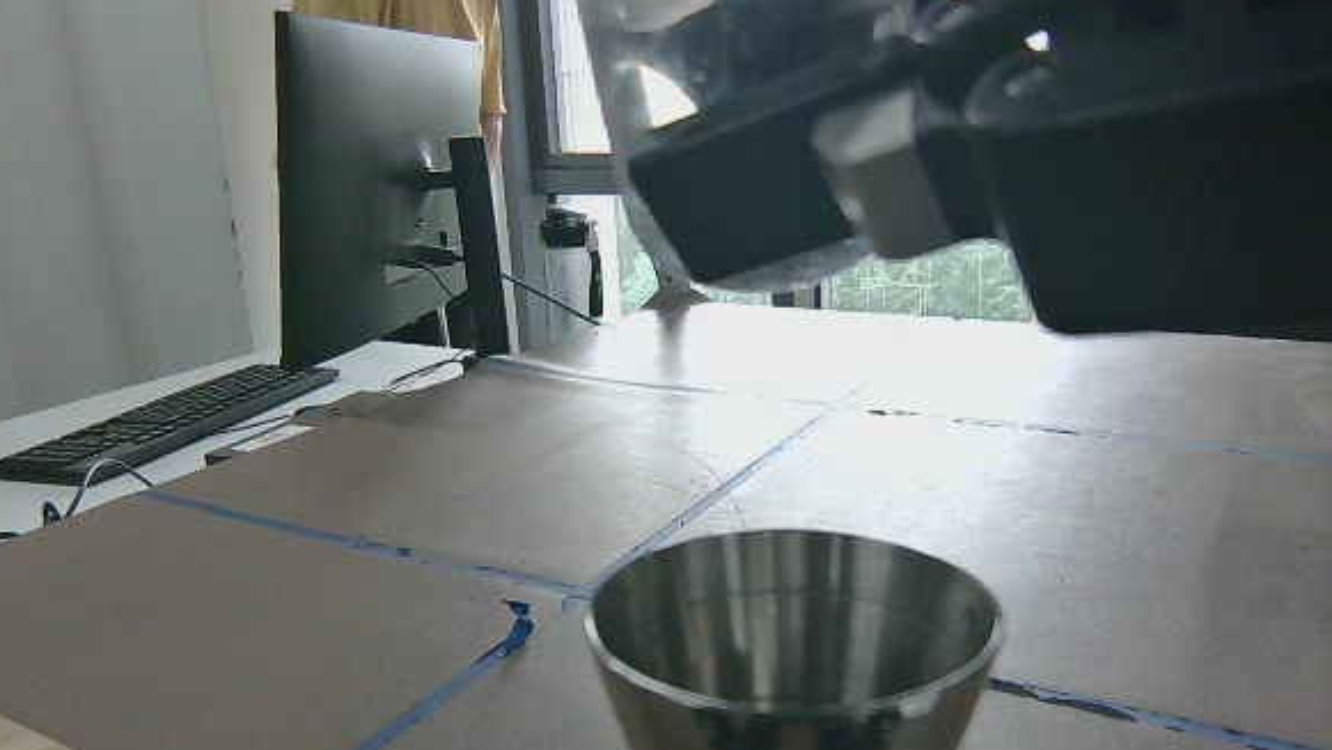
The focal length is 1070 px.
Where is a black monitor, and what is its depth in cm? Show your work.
Location: (379, 154)
Edges: (389, 29), (394, 331)
Size in pixels = √((394 − 389)² + (331 − 29)²) = 302 px
Actual size ≈ 31.3 cm
Depth = focal length × actual size / size in pixels = 1070 × 31.3 / 302 = 110.9 cm
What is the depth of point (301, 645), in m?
0.561
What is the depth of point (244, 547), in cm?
68.6
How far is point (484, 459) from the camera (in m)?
0.843
